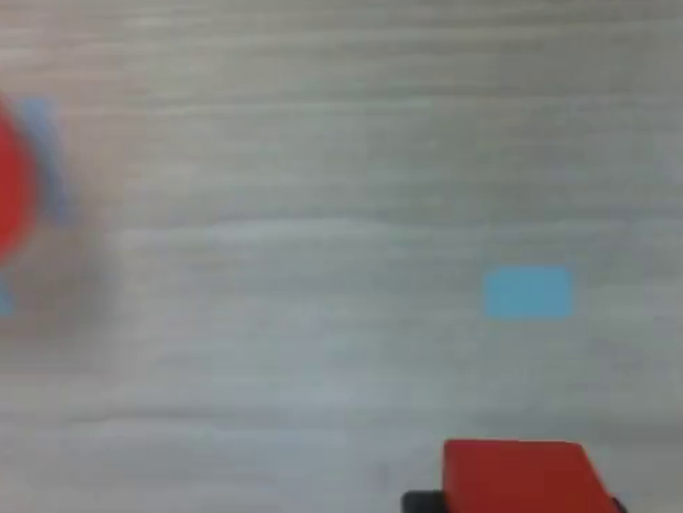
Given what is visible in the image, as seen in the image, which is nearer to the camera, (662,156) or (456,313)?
(662,156)

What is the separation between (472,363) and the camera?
28.8 cm

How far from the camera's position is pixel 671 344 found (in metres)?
0.27

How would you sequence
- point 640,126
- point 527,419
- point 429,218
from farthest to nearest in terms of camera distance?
point 527,419 → point 429,218 → point 640,126

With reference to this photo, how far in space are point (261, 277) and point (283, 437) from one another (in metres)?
0.07

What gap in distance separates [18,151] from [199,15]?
7.7cm

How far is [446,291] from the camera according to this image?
0.916 ft

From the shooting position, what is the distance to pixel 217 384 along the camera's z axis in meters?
0.31

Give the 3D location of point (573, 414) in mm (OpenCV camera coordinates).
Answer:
(79, 54, 290)

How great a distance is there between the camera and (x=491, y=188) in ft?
0.86

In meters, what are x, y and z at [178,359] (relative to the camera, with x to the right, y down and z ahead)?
(-0.059, 0.037, 0.306)

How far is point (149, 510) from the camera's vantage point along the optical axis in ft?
1.10

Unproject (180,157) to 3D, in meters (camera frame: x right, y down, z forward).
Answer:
(-0.052, -0.032, 0.274)

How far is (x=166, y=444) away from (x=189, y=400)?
2.3cm

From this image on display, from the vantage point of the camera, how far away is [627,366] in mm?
280

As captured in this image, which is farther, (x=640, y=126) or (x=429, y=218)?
(x=429, y=218)

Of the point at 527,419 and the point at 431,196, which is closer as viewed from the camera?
the point at 431,196

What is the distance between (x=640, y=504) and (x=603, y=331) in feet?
0.22

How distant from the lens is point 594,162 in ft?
0.83

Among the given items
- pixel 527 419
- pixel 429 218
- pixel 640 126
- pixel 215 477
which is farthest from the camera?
pixel 215 477

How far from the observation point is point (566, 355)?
281mm

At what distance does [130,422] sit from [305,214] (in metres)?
0.11

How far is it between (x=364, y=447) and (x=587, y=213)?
4.61 inches
